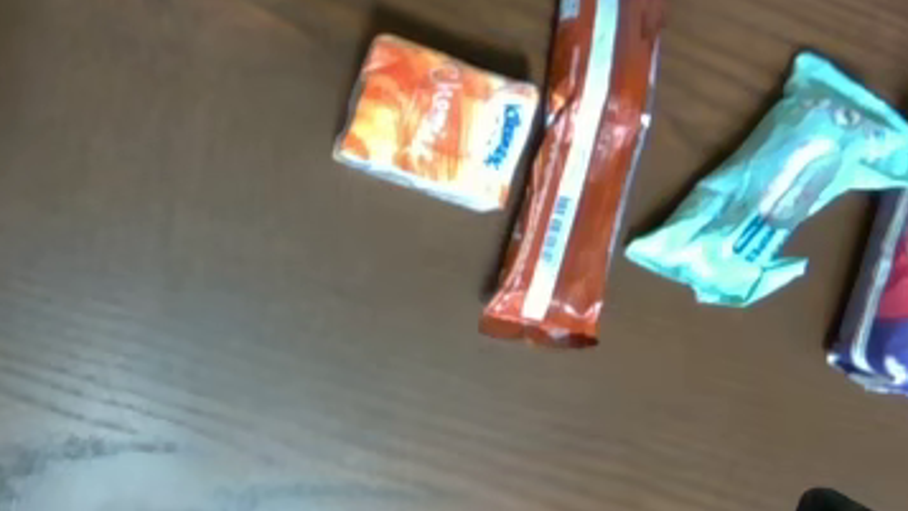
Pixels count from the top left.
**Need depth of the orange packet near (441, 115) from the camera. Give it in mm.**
Close to 335 mm.

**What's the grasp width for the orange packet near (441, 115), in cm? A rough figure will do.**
Approximately 7 cm.

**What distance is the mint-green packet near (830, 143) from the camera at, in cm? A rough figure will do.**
34 cm, roughly.

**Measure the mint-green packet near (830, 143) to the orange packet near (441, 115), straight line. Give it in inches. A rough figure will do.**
It's about 6 in.

